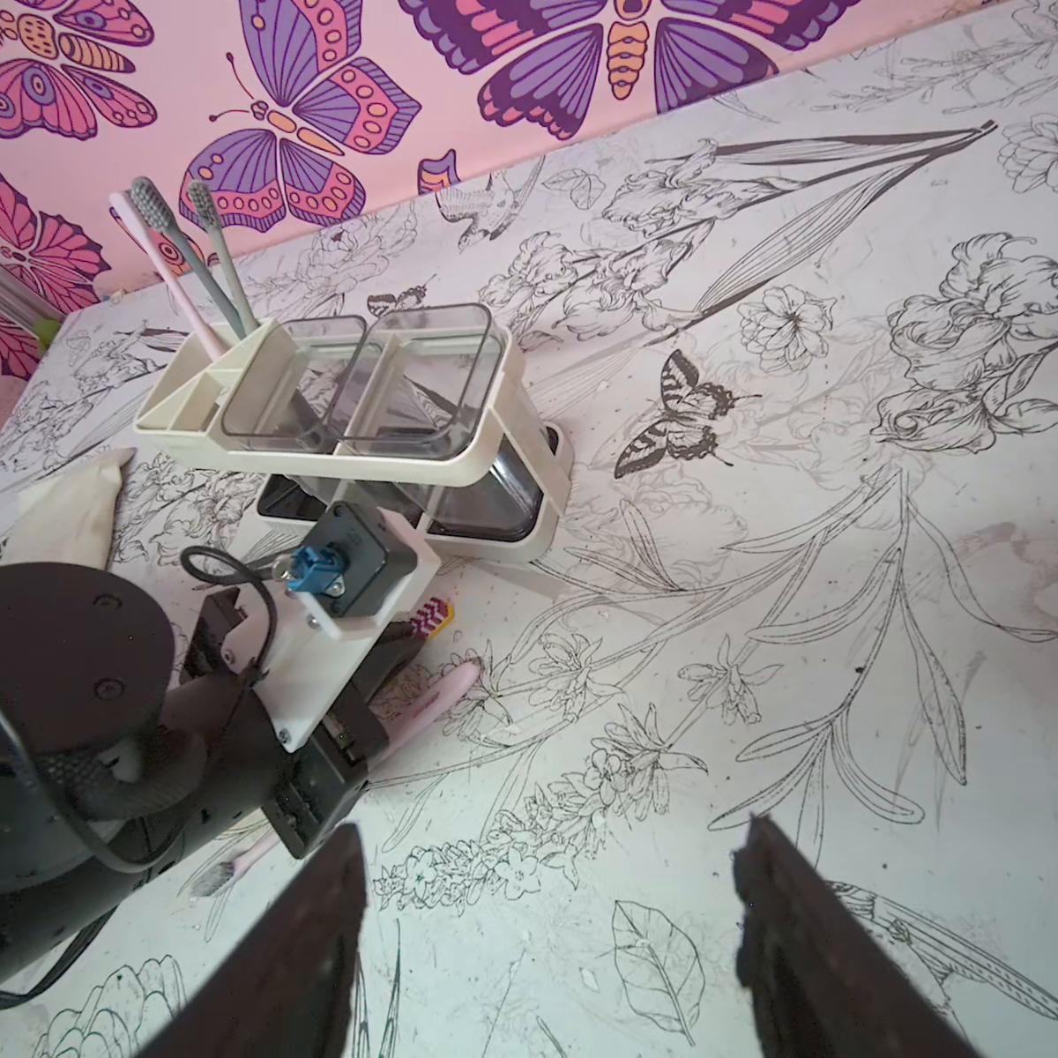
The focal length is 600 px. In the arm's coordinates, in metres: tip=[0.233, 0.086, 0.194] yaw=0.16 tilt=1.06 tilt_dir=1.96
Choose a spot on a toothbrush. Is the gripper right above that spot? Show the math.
Toothbrush: pixel (233, 277)
Spot straight below the gripper: (721, 893)
Gap right in the picture ≈ -0.212 m
Gap up in the picture ≈ 0.276 m
Picture right, in the arm's axes = (cos(yaw), sin(yaw)) = (cos(0.16), sin(0.16)) = (0.987, 0.159)
Picture up, in the arm's axes = (-sin(yaw), cos(yaw)) = (-0.159, 0.987)
Move = gap right × picture right + gap up × picture up = -0.212 × (0.987, 0.159) + 0.276 × (-0.159, 0.987) = (-0.253, 0.239) m
Goal = tip + move = (0.233, 0.086) + (-0.253, 0.239) = (-0.020, 0.325) m
Length of the move = √((-0.253)² + 0.239²) = 0.348 m
Lined up (within 0.02 m)? 0.348 ≥ 0.02, so no
